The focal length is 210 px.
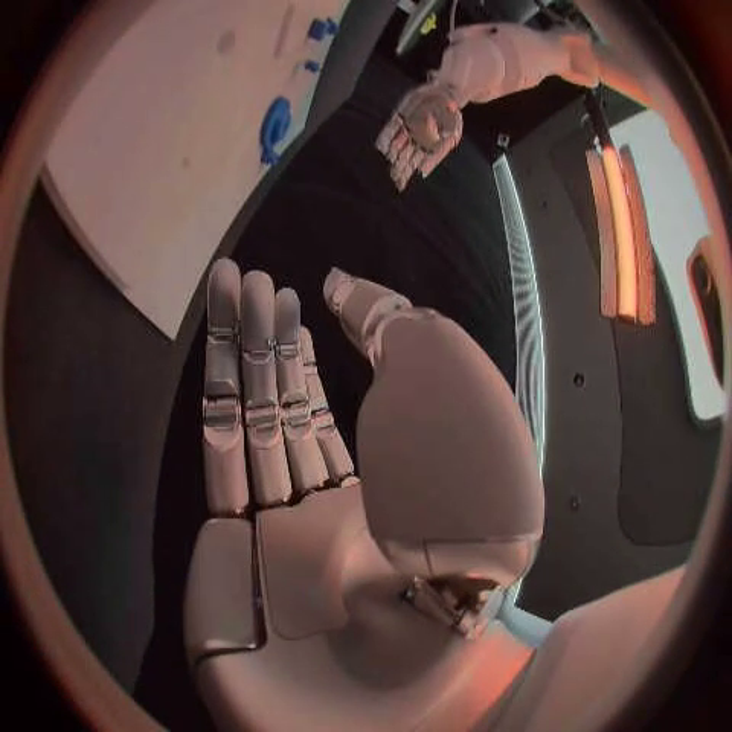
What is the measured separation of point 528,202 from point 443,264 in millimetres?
1570

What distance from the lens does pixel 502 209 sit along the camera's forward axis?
1675mm

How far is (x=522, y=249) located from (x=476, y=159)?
895 mm

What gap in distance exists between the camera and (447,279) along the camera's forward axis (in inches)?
40.61

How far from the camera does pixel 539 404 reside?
4.104 ft

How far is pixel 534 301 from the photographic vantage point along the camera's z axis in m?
1.381

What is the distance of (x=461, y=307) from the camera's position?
42.72 inches

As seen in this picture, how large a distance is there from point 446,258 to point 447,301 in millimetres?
211

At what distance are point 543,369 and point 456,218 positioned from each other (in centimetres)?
116.7

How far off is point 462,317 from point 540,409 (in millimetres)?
976

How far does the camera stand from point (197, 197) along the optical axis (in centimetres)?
13.1

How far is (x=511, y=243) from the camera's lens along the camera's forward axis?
1.577m

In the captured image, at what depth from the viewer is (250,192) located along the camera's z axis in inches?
9.29

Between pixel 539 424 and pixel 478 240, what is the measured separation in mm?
1234

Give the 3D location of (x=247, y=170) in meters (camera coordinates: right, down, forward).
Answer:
(-0.148, -0.202, 0.195)

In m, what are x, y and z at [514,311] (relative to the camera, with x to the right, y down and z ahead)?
(1.363, -0.379, 1.511)

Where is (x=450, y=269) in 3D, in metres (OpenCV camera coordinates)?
(0.505, -0.437, 1.058)

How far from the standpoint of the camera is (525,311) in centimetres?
142.9
